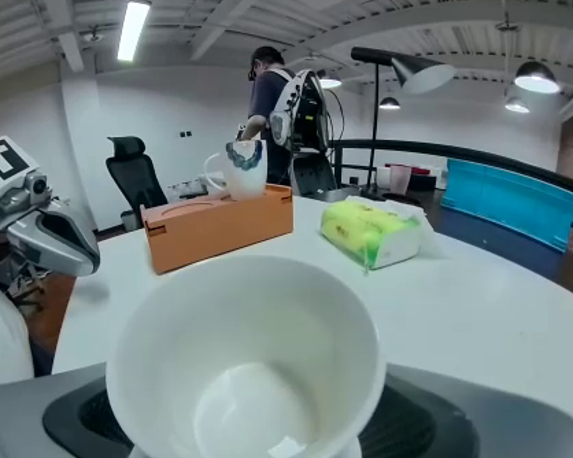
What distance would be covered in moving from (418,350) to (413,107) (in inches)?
229.10

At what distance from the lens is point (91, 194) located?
2408mm

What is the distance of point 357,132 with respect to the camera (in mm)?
5281

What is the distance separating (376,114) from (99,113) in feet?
12.366

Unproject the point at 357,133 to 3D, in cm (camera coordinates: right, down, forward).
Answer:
(186.7, -246.8, 529.1)

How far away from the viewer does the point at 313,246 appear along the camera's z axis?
0.334m

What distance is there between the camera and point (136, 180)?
4.039ft

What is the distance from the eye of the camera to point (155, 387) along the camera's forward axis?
54 mm

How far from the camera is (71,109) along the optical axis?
193.2 centimetres

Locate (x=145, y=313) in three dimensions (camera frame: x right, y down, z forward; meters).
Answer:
(-0.055, 0.033, 0.065)

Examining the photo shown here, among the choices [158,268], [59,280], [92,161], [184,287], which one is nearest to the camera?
[184,287]

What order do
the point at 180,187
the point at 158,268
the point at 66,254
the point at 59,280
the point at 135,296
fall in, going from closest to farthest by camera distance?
the point at 66,254, the point at 135,296, the point at 158,268, the point at 59,280, the point at 180,187

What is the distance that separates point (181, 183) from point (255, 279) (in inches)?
153.82

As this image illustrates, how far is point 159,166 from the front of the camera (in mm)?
3119

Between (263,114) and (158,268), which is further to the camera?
(263,114)

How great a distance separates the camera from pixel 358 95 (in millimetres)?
5036

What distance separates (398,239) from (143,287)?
0.339 meters

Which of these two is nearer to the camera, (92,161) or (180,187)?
(92,161)

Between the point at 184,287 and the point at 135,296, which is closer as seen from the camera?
the point at 184,287

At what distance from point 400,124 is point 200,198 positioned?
18.858ft

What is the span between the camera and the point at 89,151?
2.272 m

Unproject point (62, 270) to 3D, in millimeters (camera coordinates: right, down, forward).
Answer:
(-224, 35, 132)

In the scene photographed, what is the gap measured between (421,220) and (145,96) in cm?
409.3
